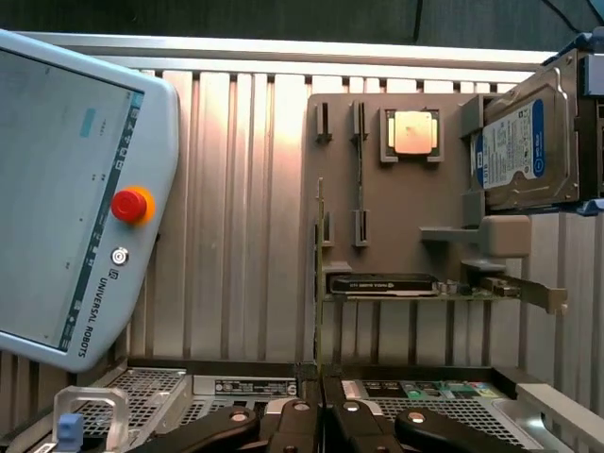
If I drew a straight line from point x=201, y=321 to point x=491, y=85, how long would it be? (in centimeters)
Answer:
Just about 40.0 centimeters.
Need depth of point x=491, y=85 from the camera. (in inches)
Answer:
About 15.7 inches.
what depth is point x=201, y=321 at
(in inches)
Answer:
Somewhere near 15.3 inches.
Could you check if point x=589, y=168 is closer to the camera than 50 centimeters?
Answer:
yep
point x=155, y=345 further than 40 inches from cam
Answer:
nope
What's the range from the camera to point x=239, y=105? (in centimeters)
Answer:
That's 39.4 centimeters.
